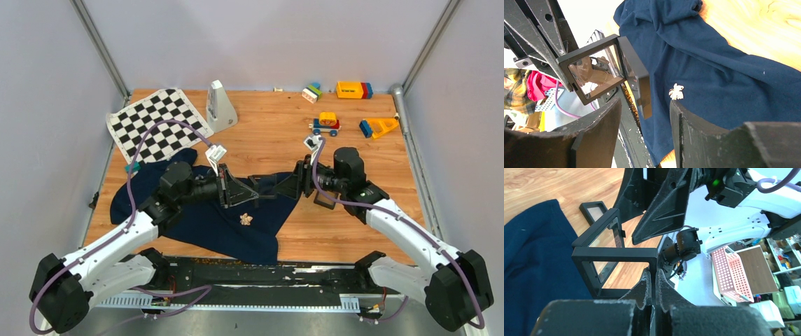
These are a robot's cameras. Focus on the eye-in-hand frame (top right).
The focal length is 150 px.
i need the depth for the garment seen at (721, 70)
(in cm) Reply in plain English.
About 28.6 cm from the camera.

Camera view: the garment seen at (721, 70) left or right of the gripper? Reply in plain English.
Should be right.

